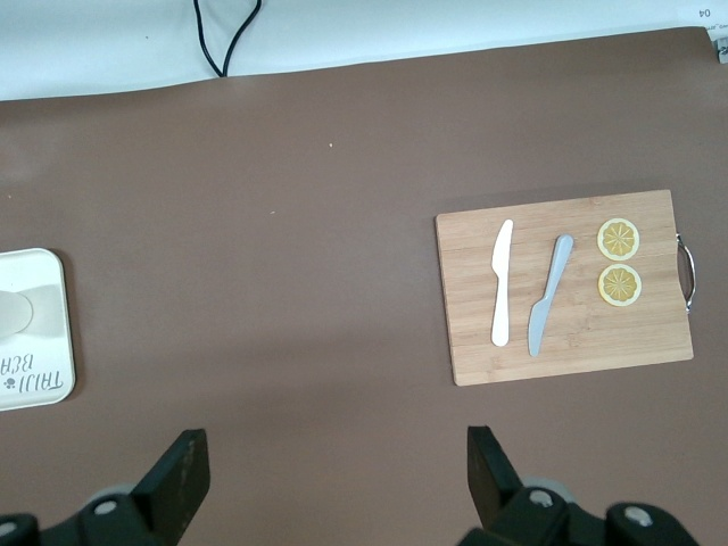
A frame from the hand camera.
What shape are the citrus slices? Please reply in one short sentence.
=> The citrus slices are round.
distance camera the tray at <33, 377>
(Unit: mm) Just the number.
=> 617
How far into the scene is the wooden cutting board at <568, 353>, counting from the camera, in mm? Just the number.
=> 603
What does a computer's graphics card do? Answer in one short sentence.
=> It processes and produces the images shown on the screen.
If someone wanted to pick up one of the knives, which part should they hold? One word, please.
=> Handle
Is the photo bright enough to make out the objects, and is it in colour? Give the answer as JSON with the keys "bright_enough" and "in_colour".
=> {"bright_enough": true, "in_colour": true}
